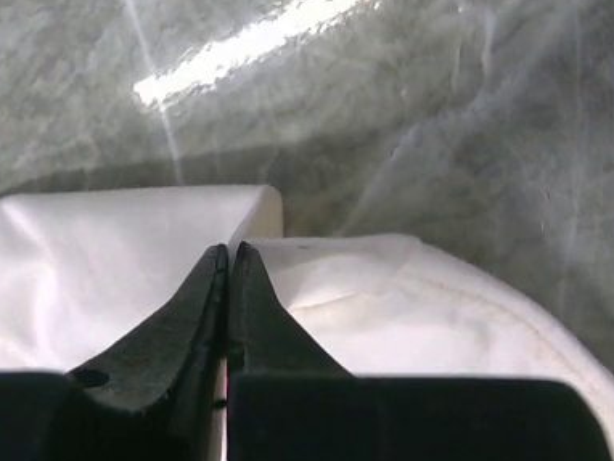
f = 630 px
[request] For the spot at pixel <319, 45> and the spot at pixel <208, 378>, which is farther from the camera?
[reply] the spot at pixel <319, 45>
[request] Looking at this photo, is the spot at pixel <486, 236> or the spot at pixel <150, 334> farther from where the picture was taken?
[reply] the spot at pixel <486, 236>
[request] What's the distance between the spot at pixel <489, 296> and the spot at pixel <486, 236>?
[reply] 1.6 cm
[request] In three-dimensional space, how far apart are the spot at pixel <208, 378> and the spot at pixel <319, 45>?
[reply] 11.4 cm
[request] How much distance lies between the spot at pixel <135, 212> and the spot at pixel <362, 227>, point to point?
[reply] 7.3 cm
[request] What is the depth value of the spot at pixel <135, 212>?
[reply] 20.2 cm
